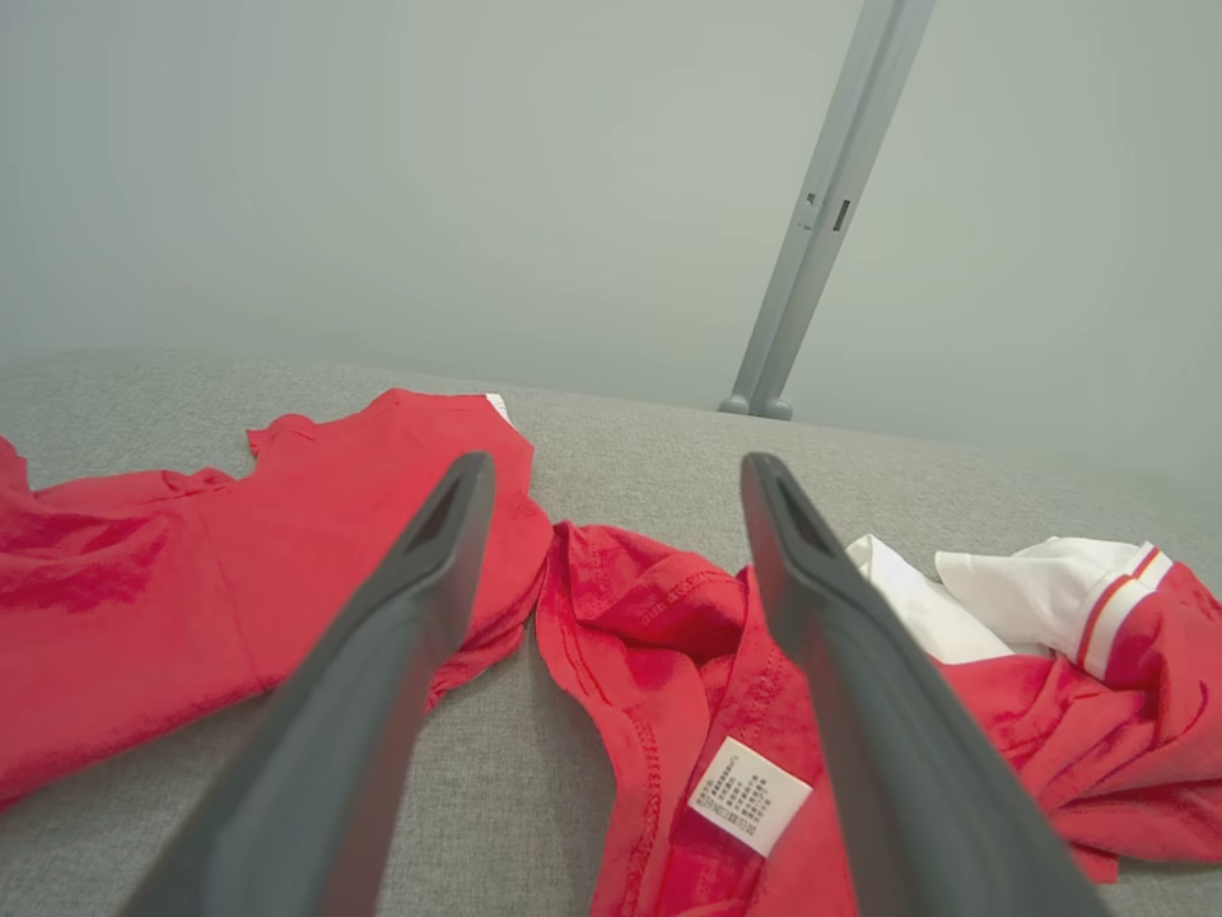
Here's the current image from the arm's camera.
Question: Before I do anything, I need to know how wide the white label located at 747,797 is. Report lengths in cm. Just the number.
Answer: 3.1

Question: depth from camera for the garment located at 23,628
Report lengths in cm. Just the number.
Answer: 20.6

Question: Please estimate how far the white label located at 747,797 lies from the garment located at 23,628. Report lengths in cm. Just the number.
Answer: 25.2

